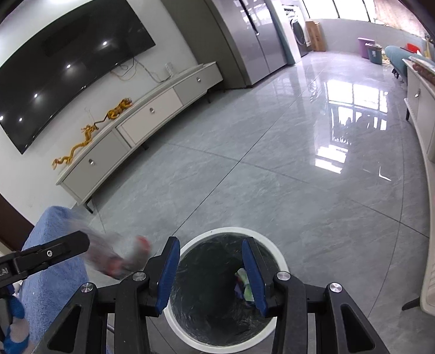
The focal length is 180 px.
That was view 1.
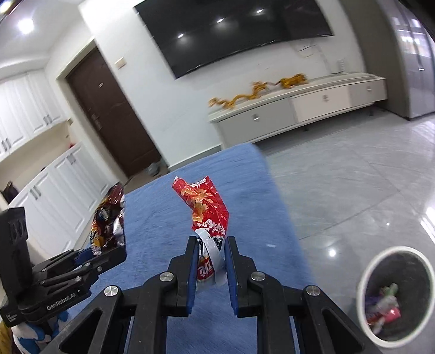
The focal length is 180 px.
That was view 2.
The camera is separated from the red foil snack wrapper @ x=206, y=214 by 0.129 meters.
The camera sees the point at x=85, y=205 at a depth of 1.748 meters.
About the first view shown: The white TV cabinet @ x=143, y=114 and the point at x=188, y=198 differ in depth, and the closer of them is the point at x=188, y=198.
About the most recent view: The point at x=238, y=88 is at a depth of 1.432 meters.
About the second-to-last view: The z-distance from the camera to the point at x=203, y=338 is 0.231 meters.
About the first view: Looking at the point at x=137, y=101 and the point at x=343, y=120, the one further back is the point at x=137, y=101.
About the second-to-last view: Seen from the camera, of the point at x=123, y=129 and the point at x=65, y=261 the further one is the point at x=123, y=129.
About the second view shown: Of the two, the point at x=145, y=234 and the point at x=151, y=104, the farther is the point at x=151, y=104.
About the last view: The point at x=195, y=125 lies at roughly 1.603 meters from the camera.
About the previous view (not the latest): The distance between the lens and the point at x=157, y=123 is 1.458 meters.
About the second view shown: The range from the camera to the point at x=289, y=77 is 1.365 meters.
